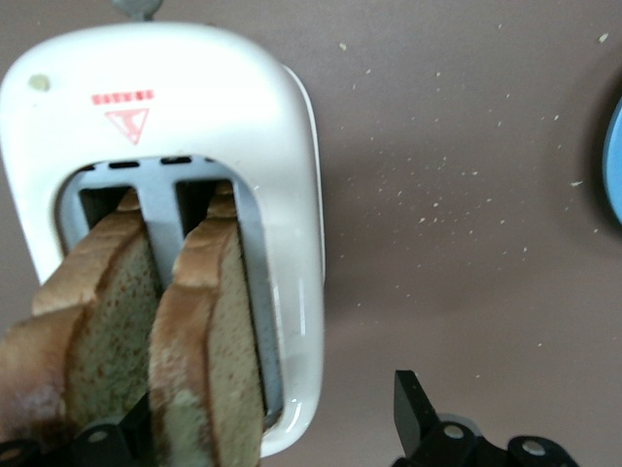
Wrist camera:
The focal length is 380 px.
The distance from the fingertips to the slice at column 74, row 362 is 8.5 cm.
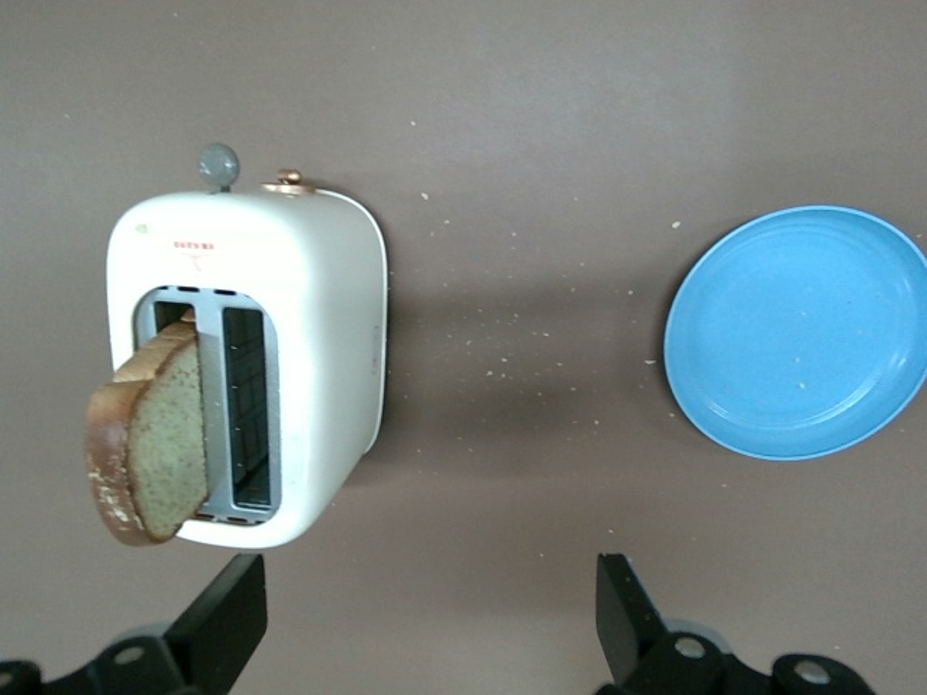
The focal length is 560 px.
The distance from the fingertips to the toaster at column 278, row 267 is 20.2 cm.
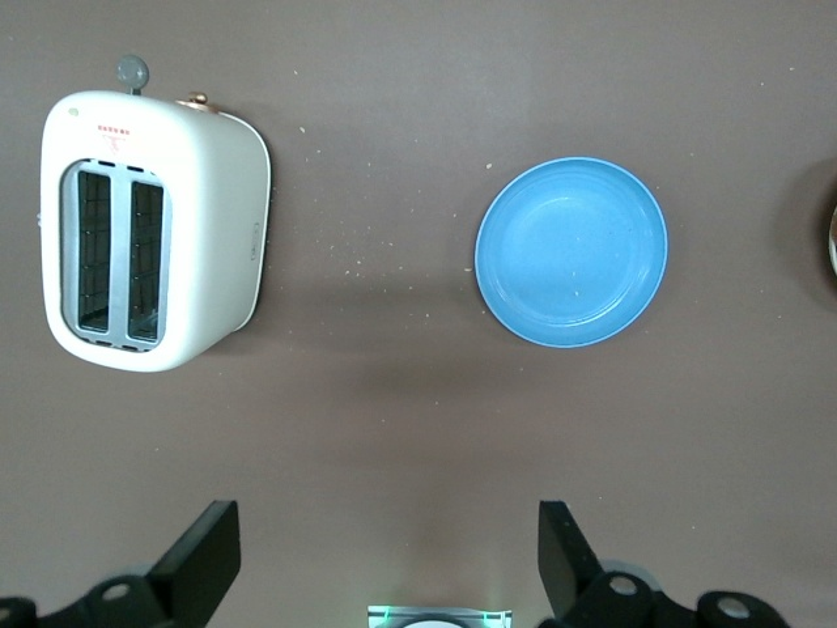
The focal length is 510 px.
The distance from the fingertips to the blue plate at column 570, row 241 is 43.5 cm.
